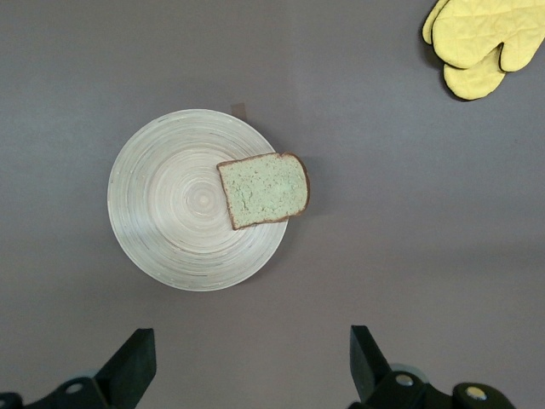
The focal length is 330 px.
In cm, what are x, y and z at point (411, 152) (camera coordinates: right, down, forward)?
(23.7, -9.6, 57.1)

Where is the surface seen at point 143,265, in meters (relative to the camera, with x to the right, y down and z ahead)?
(-0.222, 0.096, 0.554)

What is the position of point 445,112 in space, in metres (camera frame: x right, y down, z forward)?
(0.293, -0.164, 0.562)

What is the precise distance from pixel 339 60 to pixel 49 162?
52.7 cm

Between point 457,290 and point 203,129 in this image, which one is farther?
point 457,290

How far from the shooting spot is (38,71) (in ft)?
1.801

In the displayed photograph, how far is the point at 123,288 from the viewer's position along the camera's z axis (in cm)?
60.0

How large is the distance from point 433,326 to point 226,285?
391mm

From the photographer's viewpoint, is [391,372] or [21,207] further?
[21,207]

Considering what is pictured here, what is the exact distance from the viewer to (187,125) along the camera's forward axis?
53.1cm

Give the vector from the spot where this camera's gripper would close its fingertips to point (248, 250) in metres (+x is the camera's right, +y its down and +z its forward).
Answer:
(-0.036, 0.011, 0.400)

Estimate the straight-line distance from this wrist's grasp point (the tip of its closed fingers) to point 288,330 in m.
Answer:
0.476

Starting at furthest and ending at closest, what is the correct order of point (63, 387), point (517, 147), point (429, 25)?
point (517, 147) > point (429, 25) > point (63, 387)

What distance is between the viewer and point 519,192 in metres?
0.580

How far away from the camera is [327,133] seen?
22.31 inches

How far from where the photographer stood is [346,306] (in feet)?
1.984

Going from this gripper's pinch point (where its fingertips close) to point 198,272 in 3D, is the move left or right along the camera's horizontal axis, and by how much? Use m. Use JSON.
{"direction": "left", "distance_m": 0.121}

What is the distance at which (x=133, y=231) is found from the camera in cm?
55.6

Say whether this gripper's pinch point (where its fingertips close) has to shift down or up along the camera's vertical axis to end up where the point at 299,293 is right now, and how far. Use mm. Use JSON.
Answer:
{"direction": "down", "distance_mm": 93}

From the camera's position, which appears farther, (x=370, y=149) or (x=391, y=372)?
(x=370, y=149)

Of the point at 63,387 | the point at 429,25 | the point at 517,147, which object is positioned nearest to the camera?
the point at 63,387

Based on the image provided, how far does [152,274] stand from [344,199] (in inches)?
13.90

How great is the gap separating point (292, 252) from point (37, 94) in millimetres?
514

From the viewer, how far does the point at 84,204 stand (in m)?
0.580

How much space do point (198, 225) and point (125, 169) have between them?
0.495 feet

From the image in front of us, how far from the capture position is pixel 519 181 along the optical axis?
22.75 inches

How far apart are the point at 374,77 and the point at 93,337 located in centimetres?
68.8
